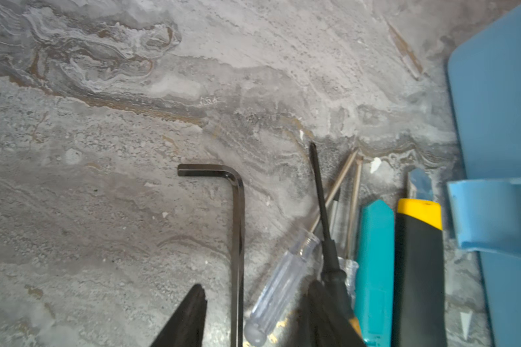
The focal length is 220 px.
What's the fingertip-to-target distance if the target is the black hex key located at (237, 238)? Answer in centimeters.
About 6.2 cm straight-line.

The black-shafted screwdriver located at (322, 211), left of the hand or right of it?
My answer: right.

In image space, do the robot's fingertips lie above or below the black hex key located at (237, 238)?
The robot's fingertips appear below the black hex key located at (237, 238) in the picture.

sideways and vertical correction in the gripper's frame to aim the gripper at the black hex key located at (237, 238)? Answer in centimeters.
Aligning the claw with the black hex key located at (237, 238) in the gripper's own frame takes 1.2 cm to the left and 2.2 cm down.

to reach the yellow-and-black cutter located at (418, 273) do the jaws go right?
Yes.

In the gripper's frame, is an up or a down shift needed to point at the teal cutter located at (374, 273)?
To aim directly at the teal cutter located at (374, 273), the end effector must shift, in its own frame, down.

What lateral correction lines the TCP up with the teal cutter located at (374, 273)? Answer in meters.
From here, 0.085 m to the right.

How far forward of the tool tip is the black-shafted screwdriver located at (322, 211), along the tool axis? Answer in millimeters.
63 mm in the pointing direction.

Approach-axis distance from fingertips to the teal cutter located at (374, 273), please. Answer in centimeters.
Close to 4.7 cm.

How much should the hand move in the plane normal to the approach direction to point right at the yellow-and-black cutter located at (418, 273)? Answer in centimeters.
Go 11.7 cm to the right and 4.4 cm down.

